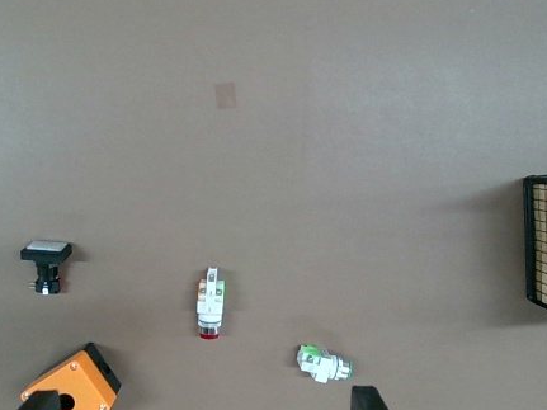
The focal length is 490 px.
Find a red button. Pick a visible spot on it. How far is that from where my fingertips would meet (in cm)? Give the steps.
Where the fingertips would meet: at (209, 399), depth ≈ 16.4 cm
Red button: at (211, 305), depth ≈ 57.6 cm
Ahead = object depth − fingertip depth = 57.6 − 16.4 = 41.2 cm
Right of the fingertips ≈ -2.3 cm
Down from the fingertips ≈ 4.5 cm
Straight-line distance = √(ahead² + right² + down²) = √(41.2² + (-2.3)² + 4.5²) = 41.5 cm
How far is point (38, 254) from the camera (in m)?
0.57
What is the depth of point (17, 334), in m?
0.61
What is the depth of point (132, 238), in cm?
60.2
